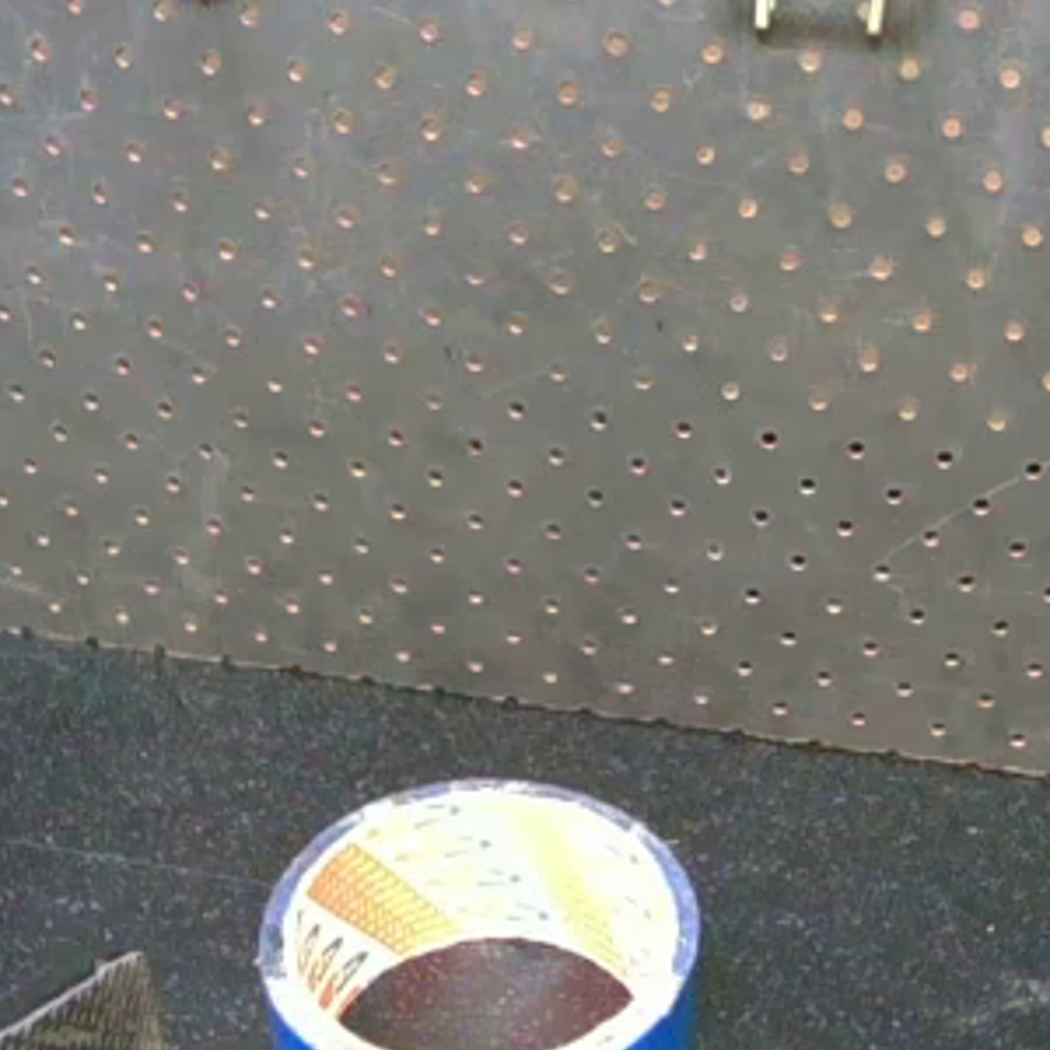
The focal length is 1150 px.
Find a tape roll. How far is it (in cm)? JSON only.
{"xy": [481, 911], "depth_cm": 29.4}
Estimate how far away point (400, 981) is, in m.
0.29
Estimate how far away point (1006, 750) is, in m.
0.37
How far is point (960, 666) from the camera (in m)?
0.36
